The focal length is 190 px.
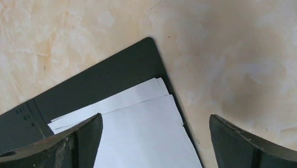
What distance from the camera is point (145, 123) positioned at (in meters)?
0.198

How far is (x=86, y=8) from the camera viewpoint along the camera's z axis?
19.8 cm

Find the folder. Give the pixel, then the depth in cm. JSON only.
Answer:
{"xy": [107, 80], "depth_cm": 20.9}

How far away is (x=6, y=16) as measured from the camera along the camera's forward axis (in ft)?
0.893

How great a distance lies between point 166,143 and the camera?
19.1 cm

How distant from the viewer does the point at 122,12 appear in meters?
0.178

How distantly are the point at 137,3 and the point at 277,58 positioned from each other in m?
0.121

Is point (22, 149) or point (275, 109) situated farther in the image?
point (275, 109)

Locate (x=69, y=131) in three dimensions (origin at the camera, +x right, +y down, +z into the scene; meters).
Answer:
(-0.043, 0.027, 0.104)

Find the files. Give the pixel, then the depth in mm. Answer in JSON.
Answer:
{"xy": [145, 138], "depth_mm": 203}

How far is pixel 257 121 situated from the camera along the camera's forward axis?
0.459ft

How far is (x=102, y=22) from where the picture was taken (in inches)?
7.56

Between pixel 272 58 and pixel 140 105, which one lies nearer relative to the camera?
pixel 272 58

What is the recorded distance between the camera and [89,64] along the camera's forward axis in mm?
217

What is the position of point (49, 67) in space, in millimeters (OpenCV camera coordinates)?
(-131, -22, 256)

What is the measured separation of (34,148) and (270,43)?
15.2 cm

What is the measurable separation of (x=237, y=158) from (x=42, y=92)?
0.278 meters

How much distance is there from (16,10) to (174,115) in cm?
24.9

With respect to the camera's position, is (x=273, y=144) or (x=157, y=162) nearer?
(x=273, y=144)
